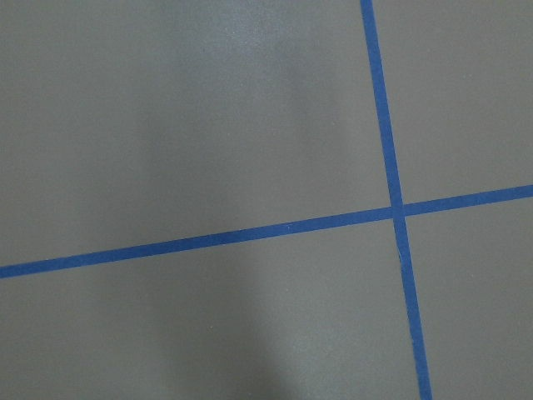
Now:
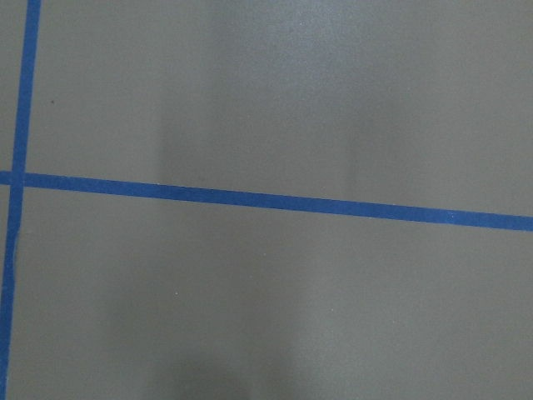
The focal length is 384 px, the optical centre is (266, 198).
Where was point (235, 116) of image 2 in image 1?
[97, 188]
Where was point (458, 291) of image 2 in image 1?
[312, 286]
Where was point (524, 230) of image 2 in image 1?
[351, 224]
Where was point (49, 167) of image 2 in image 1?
out of view
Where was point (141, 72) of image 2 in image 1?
[14, 171]
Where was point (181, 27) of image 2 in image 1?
[38, 128]
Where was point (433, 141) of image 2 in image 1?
[261, 170]
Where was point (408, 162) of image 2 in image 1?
[245, 191]
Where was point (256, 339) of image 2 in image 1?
[159, 366]
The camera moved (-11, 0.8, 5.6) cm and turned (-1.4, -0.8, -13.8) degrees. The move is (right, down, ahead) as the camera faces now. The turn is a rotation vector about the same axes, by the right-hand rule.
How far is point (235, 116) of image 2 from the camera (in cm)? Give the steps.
Match in image 1: (97, 188)
Lens distortion: small
With the camera's turn undone = (97, 188) rotated by (1.4, 0.8, 13.8) degrees = (111, 140)
Parallax in x = 111 - 235 = -124 px
Pixels from centre = 111 - 266 = -155 px
Depth = (focal length * move right - pixels from centre * move ahead) / parallax = (384 * (-11) - (-155) * 5.6) / (-124) = (-4224 - (-868)) / (-124) = -3356 / (-124) = 27.1 cm
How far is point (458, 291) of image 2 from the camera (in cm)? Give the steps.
Match in image 1: (312, 286)
Lens distortion: small
With the camera's turn undone = (312, 286) rotated by (1.4, 0.8, 13.8) degrees = (296, 285)
Parallax in x = 296 - 458 = -162 px
Pixels from centre = 296 - 266 = 30 px
Depth = (focal length * move right - pixels from centre * move ahead) / parallax = (384 * (-11) - 30 * 5.6) / (-162) = (-4224 - 168) / (-162) = -4392 / (-162) = 27.1 cm
